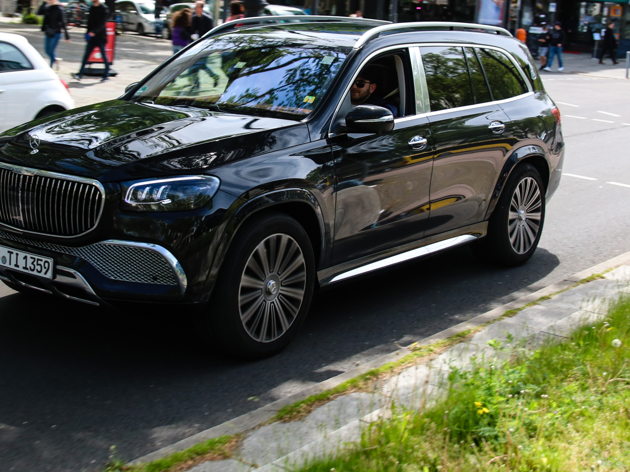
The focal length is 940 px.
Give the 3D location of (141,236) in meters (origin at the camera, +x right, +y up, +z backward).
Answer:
(-0.86, 0.00, -4.65)

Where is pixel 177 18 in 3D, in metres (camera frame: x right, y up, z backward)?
(-2.97, 4.69, -19.90)

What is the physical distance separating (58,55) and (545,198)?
20512 millimetres

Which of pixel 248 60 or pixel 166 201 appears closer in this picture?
pixel 166 201

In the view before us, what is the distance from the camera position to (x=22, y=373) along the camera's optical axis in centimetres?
482

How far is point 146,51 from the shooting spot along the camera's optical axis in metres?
29.4

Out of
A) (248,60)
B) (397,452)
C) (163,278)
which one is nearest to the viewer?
(397,452)

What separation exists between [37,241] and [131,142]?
2.37 ft

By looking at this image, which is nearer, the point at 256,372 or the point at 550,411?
the point at 550,411

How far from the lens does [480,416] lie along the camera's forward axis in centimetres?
412

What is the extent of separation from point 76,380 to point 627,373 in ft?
9.13

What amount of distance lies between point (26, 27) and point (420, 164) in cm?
3214

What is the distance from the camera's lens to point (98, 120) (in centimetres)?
549

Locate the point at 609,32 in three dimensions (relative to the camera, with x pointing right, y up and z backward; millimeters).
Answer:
(12741, 8874, -41396)

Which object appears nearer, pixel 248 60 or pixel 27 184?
pixel 27 184

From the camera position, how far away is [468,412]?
13.5 feet

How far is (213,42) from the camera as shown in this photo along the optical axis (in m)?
6.61

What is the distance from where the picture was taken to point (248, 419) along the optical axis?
4252mm

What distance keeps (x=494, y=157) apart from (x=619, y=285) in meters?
1.24

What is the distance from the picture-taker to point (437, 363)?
196 inches

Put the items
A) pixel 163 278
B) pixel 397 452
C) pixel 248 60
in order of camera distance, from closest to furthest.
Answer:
pixel 397 452, pixel 163 278, pixel 248 60

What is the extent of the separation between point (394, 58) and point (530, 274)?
220 centimetres

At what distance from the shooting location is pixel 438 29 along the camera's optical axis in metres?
6.80
